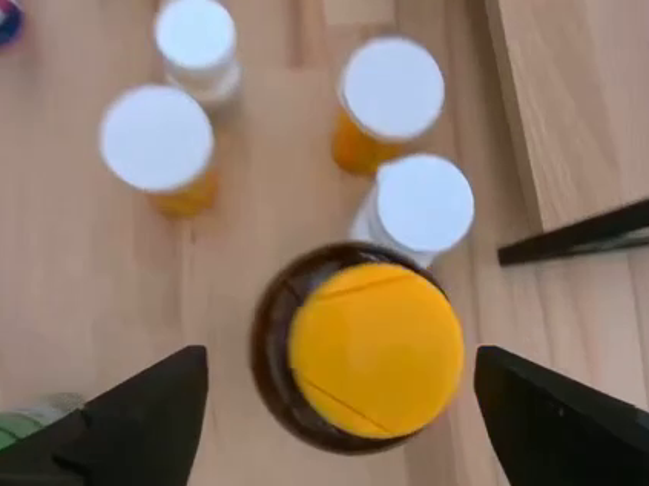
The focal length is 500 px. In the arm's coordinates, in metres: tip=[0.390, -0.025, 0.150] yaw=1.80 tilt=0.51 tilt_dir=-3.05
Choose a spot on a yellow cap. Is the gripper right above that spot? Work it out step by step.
Yellow cap: at (373, 350)
Spot straight below the gripper: (333, 362)
Error right in the image: about 0.011 m
Error up in the image: about 0.003 m
Image right, in the arm's axes = (cos(yaw), sin(yaw)) = (cos(1.80), sin(1.80)) = (-0.227, 0.974)
Image up, in the arm's axes = (-sin(yaw), cos(yaw)) = (-0.974, -0.227)
Move = error right * image right + error up * image up = 0.011 * (-0.227, 0.974) + 0.003 * (-0.974, -0.227) = (-0.005, 0.010) m
Goal = tip + move = (0.390, -0.025) + (-0.005, 0.010) = (0.385, -0.015) m
Distance to move = sqrt((-0.005)^2 + 0.010^2) = 0.011 m
Lined up (within 0.02 m)? 0.011 < 0.02, so yes
